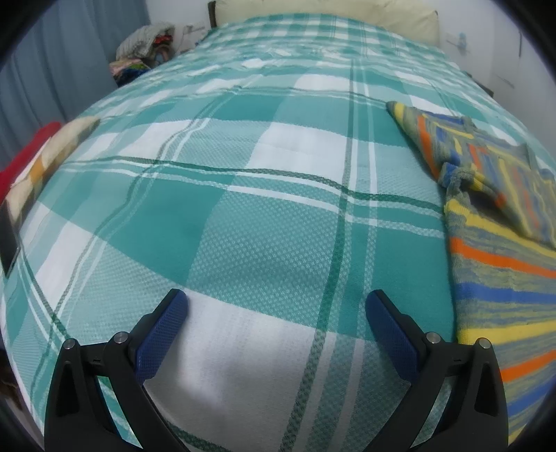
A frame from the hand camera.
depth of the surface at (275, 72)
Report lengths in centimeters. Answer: 29.5 cm
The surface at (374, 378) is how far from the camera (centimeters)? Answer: 6.8 cm
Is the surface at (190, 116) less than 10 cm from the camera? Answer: no
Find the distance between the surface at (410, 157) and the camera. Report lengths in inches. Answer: 5.7 in
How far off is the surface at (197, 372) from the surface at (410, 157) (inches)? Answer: 8.1 in
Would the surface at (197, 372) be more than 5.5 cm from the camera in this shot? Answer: yes
